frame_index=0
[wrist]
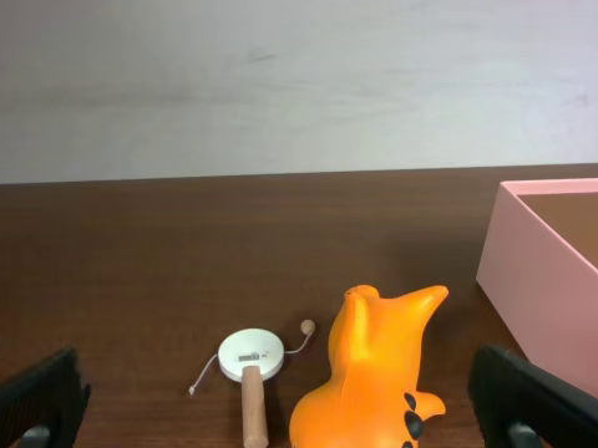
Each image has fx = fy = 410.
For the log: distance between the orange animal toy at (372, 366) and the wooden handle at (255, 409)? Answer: 3.3 inches
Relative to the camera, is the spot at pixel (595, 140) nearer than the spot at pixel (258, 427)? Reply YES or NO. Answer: NO
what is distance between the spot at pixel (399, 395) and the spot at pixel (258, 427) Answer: 3.5 inches
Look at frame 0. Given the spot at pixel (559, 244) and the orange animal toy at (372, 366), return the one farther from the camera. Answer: the spot at pixel (559, 244)
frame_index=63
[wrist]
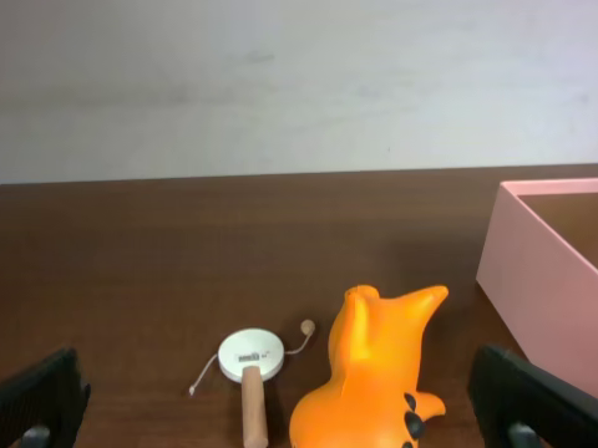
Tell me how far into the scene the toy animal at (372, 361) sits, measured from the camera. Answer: 9.2 inches
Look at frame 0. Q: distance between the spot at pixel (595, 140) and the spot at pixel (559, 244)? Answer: 17.6 inches
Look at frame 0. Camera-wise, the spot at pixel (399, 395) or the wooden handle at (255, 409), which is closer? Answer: the spot at pixel (399, 395)
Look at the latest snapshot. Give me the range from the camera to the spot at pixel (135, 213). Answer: 20.8 inches
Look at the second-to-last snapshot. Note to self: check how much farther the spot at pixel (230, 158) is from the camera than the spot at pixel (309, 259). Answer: 7.3 inches
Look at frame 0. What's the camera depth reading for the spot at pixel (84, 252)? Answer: 17.7 inches
